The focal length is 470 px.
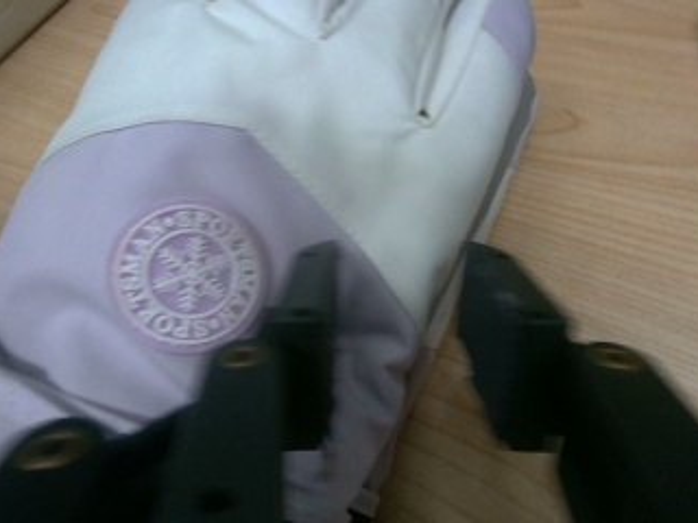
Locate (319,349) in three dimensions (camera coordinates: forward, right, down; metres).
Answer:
(0.074, -0.005, 0.014)

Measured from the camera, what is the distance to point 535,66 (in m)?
0.184

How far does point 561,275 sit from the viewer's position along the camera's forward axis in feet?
0.470

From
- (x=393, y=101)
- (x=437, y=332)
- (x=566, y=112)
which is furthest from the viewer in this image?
(x=566, y=112)

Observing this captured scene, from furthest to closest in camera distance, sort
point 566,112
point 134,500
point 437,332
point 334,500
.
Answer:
point 566,112, point 437,332, point 334,500, point 134,500

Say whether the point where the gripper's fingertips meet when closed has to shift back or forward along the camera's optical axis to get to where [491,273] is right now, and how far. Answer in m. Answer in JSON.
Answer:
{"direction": "back", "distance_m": 0.023}

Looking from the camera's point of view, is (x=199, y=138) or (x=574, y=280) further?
(x=574, y=280)

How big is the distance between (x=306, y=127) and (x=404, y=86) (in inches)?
1.16

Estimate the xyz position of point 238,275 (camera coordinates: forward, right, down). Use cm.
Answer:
(8.9, -2.1, 0.3)

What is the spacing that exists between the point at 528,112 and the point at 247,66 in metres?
0.107

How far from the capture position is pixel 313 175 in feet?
0.320

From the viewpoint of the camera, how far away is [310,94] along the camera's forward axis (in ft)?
0.338

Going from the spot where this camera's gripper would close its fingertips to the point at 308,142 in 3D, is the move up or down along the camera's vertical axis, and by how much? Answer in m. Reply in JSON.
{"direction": "up", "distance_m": 0.033}

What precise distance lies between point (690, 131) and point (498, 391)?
136 mm

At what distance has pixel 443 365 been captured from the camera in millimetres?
137

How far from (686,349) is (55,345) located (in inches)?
5.94

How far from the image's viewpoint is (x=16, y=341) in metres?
0.085

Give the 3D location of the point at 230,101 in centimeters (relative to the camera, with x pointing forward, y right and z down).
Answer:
(9.9, -2.5, -3.4)

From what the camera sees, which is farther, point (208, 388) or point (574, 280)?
point (574, 280)

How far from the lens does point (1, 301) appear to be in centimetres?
8.7

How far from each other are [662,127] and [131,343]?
17.7 centimetres

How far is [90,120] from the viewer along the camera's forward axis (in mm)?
95

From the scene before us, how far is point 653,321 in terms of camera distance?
13.2 centimetres

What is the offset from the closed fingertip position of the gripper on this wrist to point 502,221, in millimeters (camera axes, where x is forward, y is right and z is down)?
(43, 41, -22)

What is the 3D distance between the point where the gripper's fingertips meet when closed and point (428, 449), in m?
0.046

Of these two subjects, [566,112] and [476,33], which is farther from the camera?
[566,112]

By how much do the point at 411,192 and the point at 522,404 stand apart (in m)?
0.049
